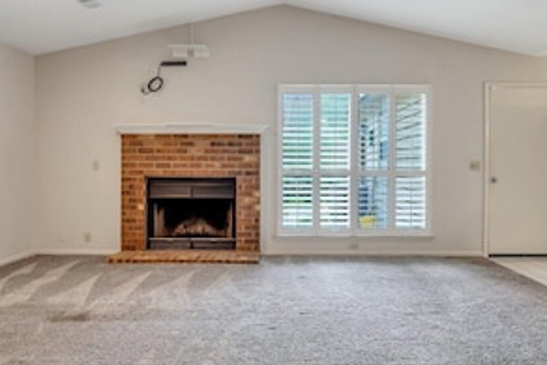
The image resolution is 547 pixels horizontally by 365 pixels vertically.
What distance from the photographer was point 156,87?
6.40 meters

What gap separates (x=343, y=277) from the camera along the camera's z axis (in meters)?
5.07

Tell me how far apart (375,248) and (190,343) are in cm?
353

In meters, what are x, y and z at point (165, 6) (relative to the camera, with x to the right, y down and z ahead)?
(-1.10, -1.81, 5.57)

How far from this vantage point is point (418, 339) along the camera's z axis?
130 inches

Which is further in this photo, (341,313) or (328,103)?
(328,103)

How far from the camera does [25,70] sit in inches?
247

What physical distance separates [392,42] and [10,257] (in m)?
4.92

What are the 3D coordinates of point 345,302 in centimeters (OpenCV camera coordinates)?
(56, 92, 419)

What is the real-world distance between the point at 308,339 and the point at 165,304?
1.34 metres

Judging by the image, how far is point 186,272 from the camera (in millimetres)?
5389

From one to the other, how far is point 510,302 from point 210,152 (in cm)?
360

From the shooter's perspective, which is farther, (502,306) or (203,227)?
(203,227)

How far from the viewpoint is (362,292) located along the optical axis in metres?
4.48

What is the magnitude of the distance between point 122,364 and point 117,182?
3.83 metres

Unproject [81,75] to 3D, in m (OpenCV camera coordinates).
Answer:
(-2.27, -1.27, 6.47)

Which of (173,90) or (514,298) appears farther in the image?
(173,90)

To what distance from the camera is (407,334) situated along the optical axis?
341 cm

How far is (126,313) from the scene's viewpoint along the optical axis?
390 cm

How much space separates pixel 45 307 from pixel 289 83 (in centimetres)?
361

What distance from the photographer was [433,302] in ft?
13.7
